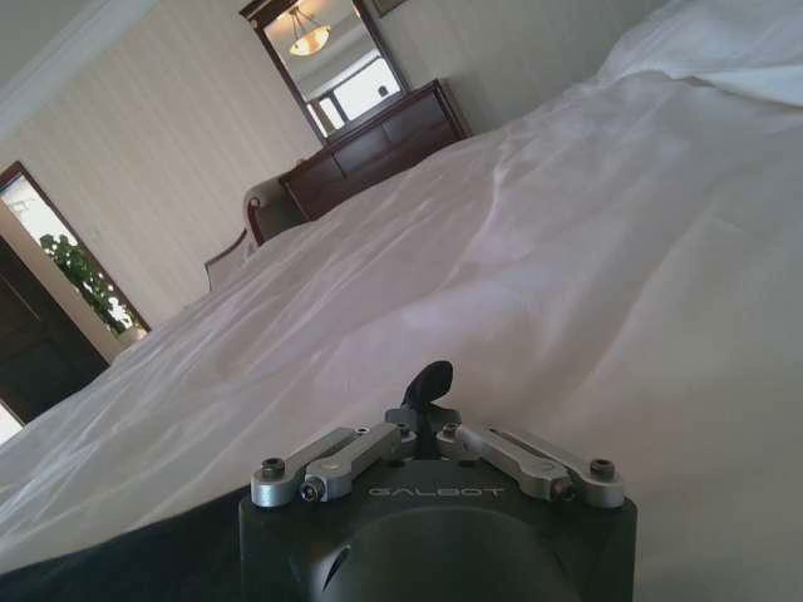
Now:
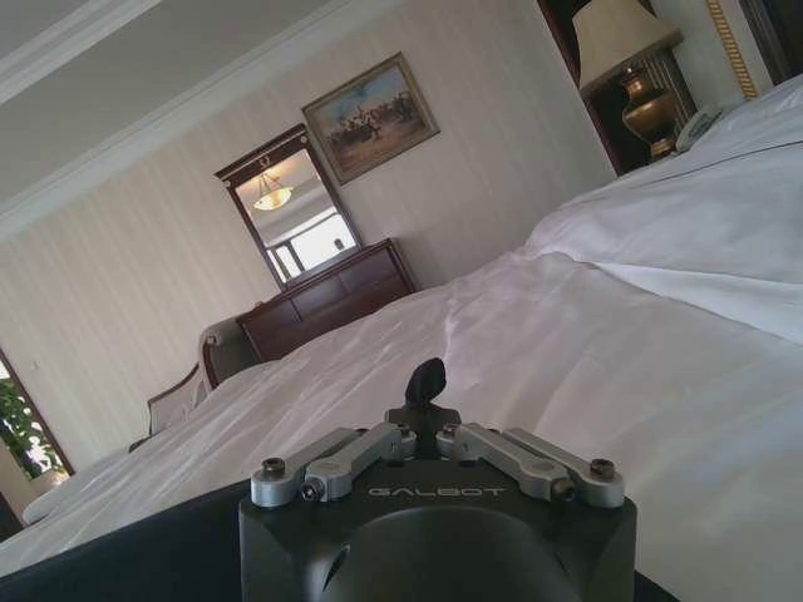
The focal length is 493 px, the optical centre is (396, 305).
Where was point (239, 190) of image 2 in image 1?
[268, 31]
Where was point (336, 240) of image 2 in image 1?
[381, 87]
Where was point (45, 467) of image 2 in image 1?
[128, 324]
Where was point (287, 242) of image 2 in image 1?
[330, 93]
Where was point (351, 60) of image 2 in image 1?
out of view
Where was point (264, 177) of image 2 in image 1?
[297, 15]
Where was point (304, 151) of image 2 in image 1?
out of view
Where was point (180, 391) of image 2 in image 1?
[233, 253]
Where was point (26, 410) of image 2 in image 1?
[100, 275]
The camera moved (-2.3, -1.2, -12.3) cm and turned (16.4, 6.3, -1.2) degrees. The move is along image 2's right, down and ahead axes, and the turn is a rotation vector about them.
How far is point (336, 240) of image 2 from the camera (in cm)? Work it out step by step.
In image 1: (381, 87)
Lens distortion: small
Without the rotation = (381, 87) rotated by (-16.4, -6.3, 1.2) degrees = (332, 239)
Shift in x = 332 − 336 = -4 px, too small to triangulate
Estimated depth ≈ 347.0 cm
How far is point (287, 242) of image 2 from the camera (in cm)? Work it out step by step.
In image 1: (330, 93)
Lens distortion: small
Without the rotation = (330, 93) rotated by (-16.4, -6.3, 1.2) degrees = (283, 241)
Shift in x = 283 − 287 = -4 px, too small to triangulate
Estimated depth ≈ 349.7 cm
